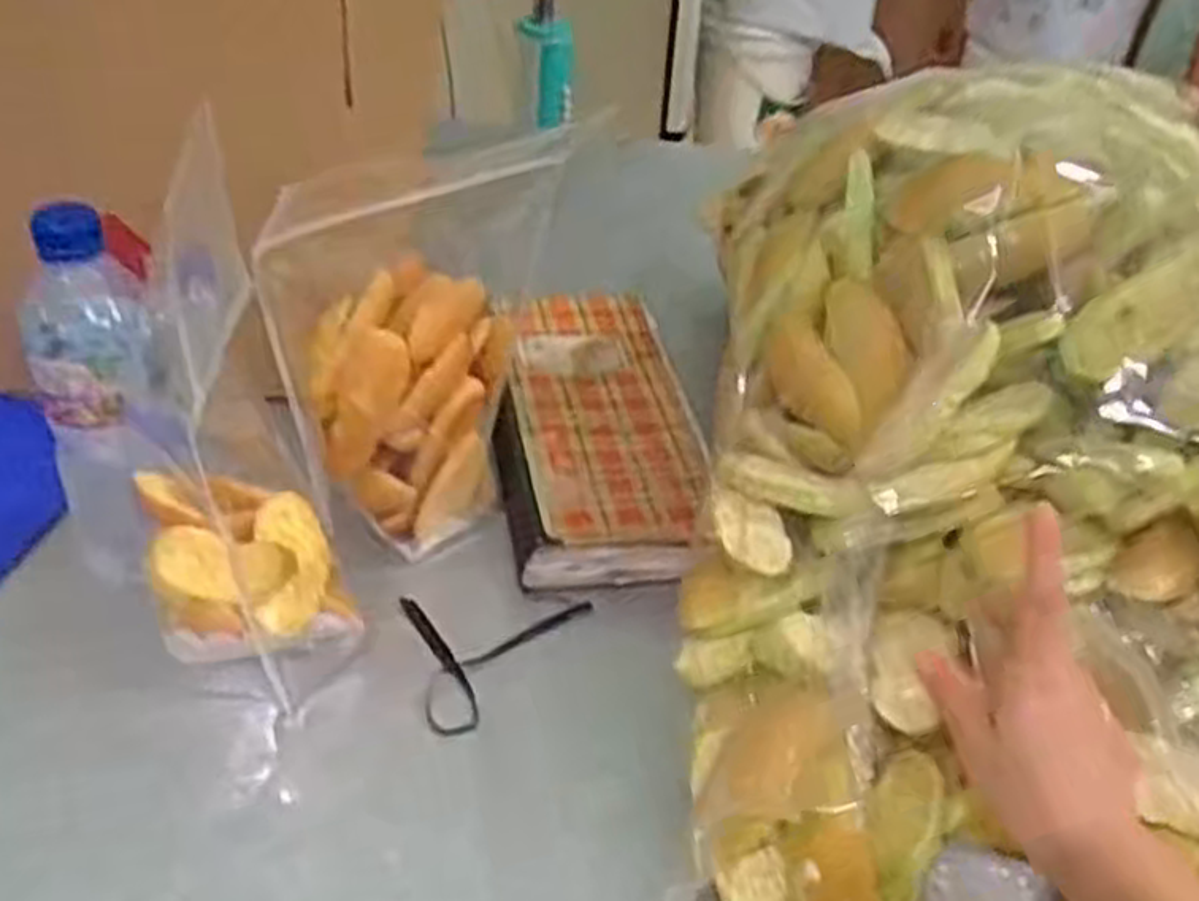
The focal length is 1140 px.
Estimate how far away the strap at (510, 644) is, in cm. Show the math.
Opposite edges: (400, 608), (592, 608)
Real size: about 10.8 cm
Apparent size = 592 - 400 = 192 px
Depth = focal length * real size / apparent size = 1140 * 10.8 / 192 = 64.1 cm
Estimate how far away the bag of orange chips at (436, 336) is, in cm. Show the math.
Opposite edges: (544, 130), (415, 559)
Real size: about 26.4 cm
Apparent size = sqrt((544 - 415)^2 + (559 - 130)^2) = 448 px
Depth = focal length * real size / apparent size = 1140 * 26.4 / 448 = 67.2 cm
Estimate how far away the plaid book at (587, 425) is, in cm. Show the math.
Opposite edges: (598, 294), (598, 589)
Real size: about 20.7 cm
Apparent size = 589 - 294 = 295 px
Depth = focal length * real size / apparent size = 1140 * 20.7 / 295 = 80.0 cm
